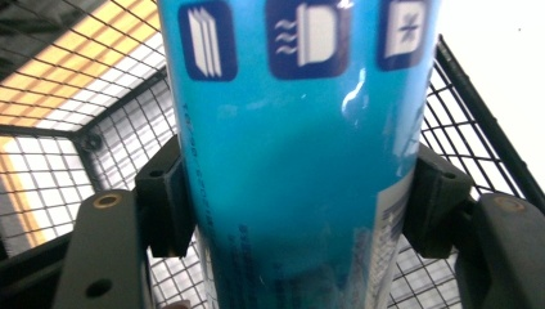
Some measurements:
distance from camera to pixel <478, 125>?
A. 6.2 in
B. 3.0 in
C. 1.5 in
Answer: A.
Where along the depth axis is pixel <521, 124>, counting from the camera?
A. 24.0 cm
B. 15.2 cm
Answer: B.
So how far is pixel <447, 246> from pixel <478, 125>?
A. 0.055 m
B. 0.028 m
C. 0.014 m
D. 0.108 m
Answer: D.
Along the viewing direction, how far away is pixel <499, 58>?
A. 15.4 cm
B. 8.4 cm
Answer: A.
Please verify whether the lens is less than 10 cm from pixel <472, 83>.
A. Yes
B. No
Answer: B.
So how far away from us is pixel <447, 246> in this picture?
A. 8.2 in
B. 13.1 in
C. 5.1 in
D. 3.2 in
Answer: D.
